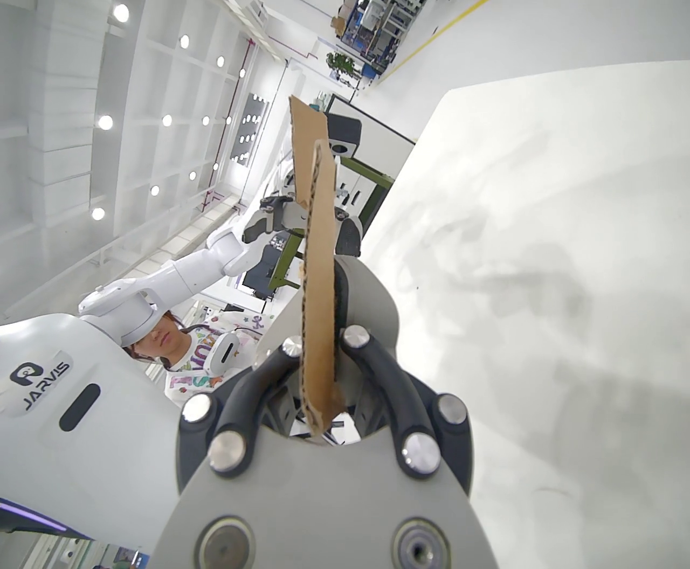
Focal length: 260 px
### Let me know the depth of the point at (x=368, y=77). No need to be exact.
446 centimetres

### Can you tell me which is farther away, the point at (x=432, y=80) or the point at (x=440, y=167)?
the point at (x=432, y=80)

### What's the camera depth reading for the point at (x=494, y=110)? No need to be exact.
38 centimetres

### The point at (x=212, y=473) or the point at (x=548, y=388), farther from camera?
the point at (x=548, y=388)

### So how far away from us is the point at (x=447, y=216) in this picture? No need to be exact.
40 centimetres

